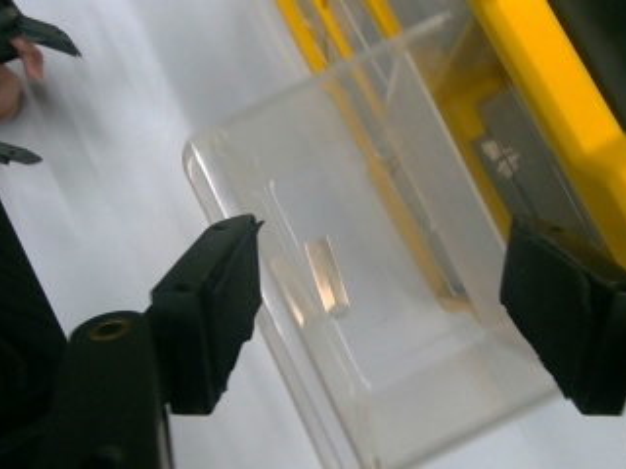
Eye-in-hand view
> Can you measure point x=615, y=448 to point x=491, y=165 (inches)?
about 14.4in
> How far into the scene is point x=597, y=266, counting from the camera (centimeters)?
about 7.3cm
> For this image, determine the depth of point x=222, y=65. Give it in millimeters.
about 441mm
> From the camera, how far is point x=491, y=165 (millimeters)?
about 207mm
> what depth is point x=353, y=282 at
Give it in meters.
about 0.417m
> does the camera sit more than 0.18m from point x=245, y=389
yes
